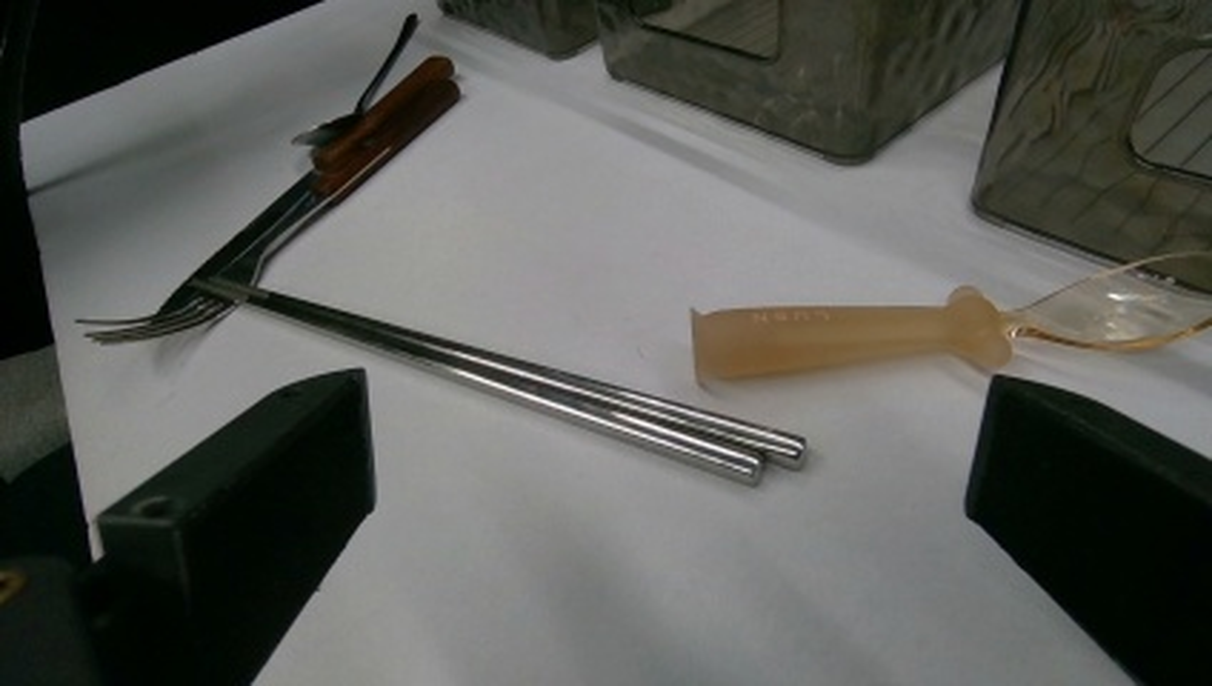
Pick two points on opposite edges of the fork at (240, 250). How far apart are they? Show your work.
Physical span ~ 18.9 cm
Opposite edges: (120, 341), (456, 89)
Apparent span = sqrt((456 - 120)**2 + (341 - 89)**2) = 420 px
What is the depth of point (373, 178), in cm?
28.8
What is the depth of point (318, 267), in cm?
25.0
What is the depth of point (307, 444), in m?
0.072
